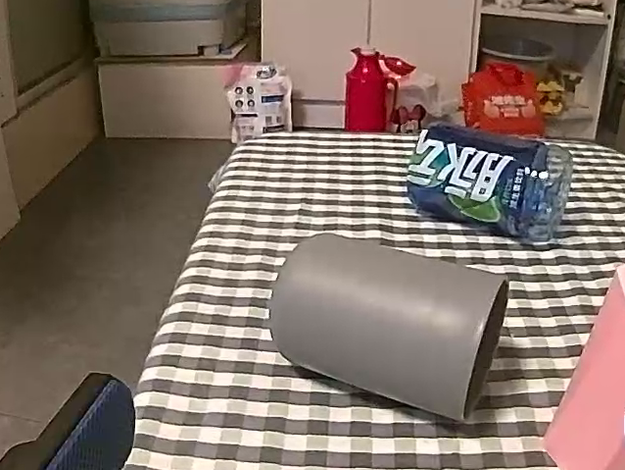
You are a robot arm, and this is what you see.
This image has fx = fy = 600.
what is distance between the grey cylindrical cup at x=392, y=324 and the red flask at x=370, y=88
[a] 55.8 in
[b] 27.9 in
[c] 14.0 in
a
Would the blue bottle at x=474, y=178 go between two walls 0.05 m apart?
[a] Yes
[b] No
b
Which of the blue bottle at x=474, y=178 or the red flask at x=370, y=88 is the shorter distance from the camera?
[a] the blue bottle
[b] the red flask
a
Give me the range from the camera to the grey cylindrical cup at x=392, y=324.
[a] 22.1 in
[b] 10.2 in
b
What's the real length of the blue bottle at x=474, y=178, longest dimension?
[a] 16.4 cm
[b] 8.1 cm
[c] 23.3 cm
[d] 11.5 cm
d
